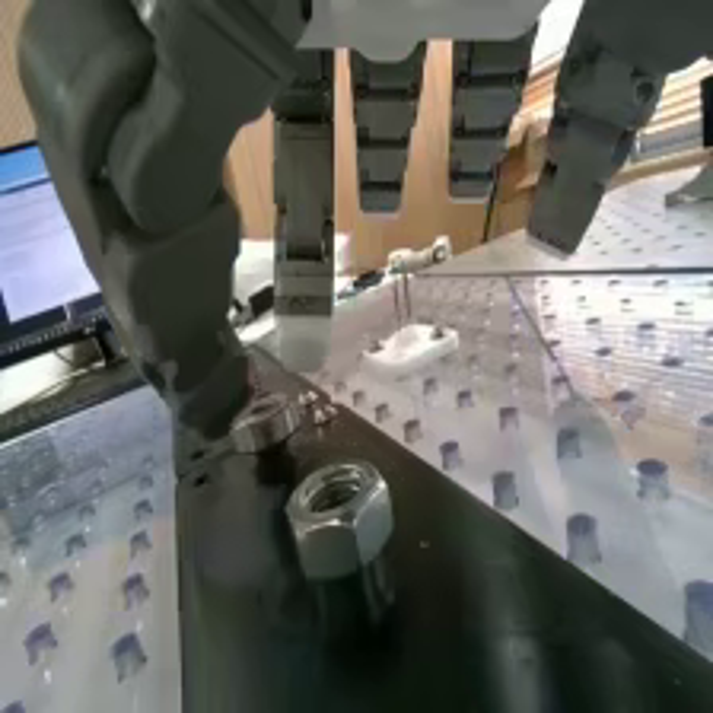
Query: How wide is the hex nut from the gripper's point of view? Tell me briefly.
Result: Just about 18 mm.
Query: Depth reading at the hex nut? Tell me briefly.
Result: Maybe 76 mm.
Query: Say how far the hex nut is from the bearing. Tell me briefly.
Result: I'd say 65 mm.
